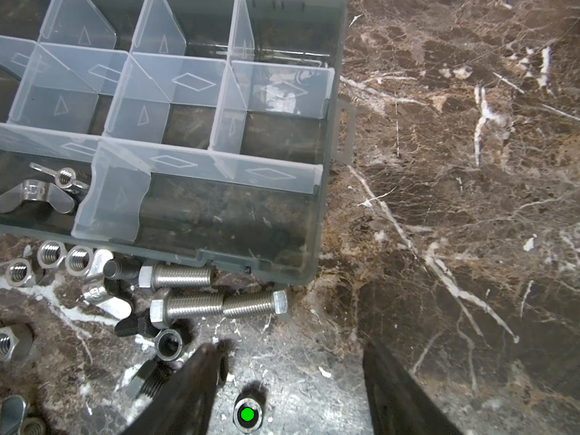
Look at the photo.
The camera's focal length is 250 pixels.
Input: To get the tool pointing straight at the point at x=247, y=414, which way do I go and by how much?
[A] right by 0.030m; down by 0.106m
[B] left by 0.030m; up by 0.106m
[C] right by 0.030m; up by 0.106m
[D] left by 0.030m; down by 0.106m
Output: [D]
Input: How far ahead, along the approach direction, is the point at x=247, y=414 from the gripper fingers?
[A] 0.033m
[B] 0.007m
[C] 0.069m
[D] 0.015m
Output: [A]
